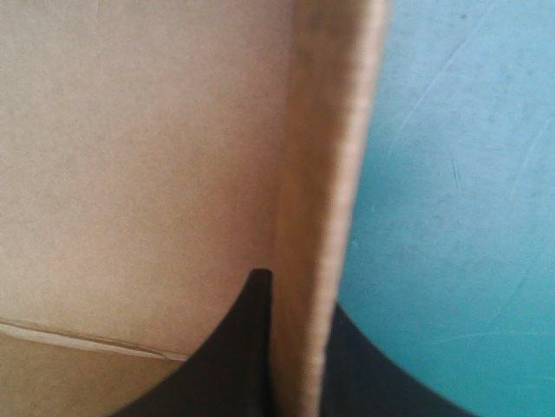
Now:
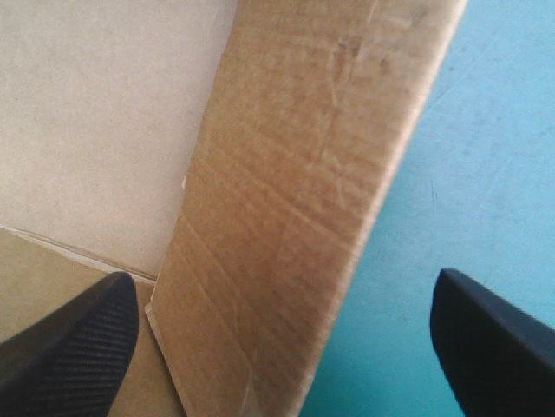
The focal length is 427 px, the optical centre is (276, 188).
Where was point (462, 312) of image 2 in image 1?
on the gripper
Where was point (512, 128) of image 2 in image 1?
[548, 81]
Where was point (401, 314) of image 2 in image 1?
[431, 318]
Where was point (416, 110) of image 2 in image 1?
moved
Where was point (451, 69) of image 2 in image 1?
[463, 16]
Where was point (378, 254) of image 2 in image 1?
[395, 252]
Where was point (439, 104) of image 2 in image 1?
[452, 64]
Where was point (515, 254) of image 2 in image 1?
out of view
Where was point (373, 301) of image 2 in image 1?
[395, 307]
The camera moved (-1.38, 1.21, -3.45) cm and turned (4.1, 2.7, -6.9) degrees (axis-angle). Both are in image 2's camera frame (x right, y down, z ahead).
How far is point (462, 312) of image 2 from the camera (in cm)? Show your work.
In image 1: it moves with the camera, so can't triangulate
Depth: about 10.4 cm
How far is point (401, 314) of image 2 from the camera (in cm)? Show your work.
In image 1: (431, 318)
Lens distortion: small
Corrected for the turn = (431, 318) rotated by (-4.1, -2.7, 6.9) degrees = (394, 367)
Disparity in y = 367 - 314 = 53 px
Pixels from centre = 367 - 188 = 179 px
Depth = (focal length * move down - pixels from centre * move ahead) / disparity = (427 * 1.21 - 179 * (-3.45)) / 53 = (516.67 - (-617.55)) / 53 = 1134.22 / 53 = 21.4 cm
